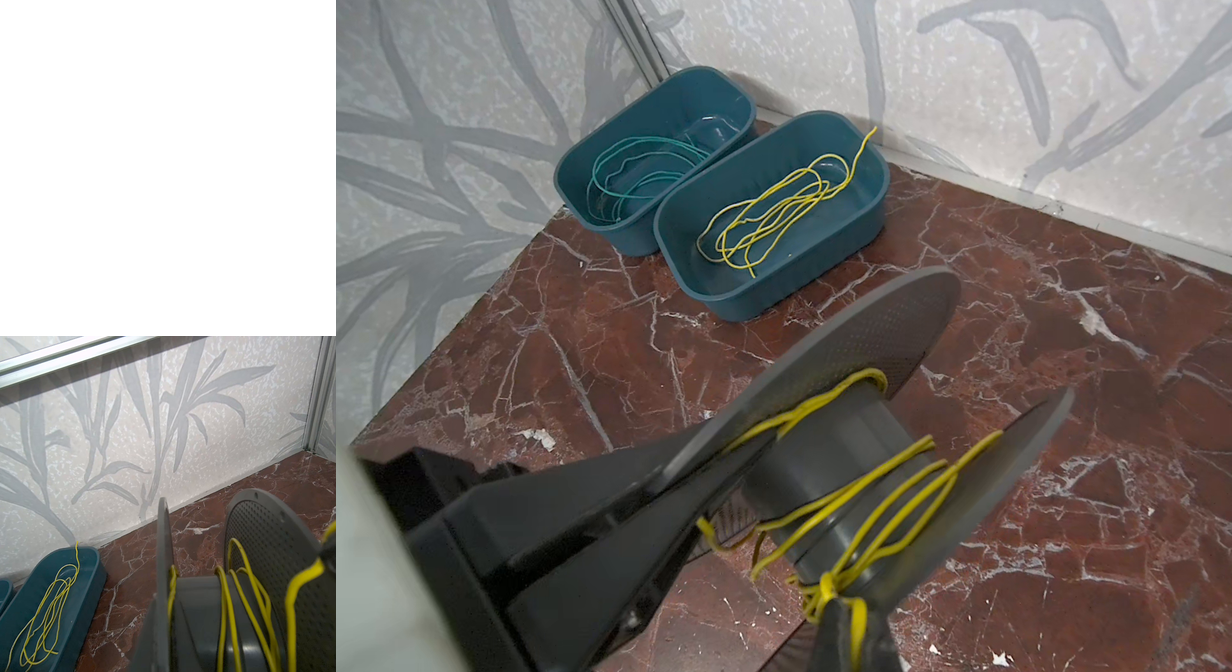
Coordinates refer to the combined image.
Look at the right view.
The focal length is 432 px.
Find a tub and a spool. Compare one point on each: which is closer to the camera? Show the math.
Tub: pixel (821, 267), depth ≈ 46.8 cm
Spool: pixel (827, 468), depth ≈ 16.2 cm
Depths: 16.2 < 46.8
Closer to the camera: spool
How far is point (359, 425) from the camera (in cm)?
55.4
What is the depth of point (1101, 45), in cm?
36.6
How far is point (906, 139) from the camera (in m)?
0.549
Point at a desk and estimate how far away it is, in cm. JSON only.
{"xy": [1213, 516], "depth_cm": 34.6}
